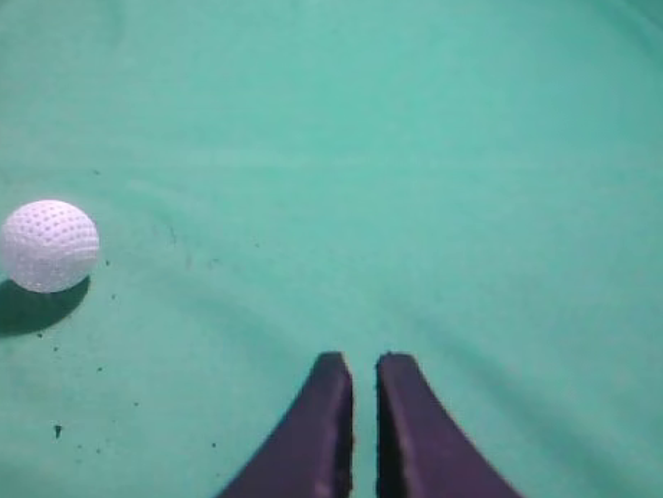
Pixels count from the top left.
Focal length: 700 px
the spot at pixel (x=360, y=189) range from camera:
35 centimeters.
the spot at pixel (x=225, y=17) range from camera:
50 centimeters.
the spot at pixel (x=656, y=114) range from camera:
40 centimeters.
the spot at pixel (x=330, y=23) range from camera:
49 centimeters.
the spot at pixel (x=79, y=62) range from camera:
46 centimeters.
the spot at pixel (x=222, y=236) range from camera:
33 centimeters.
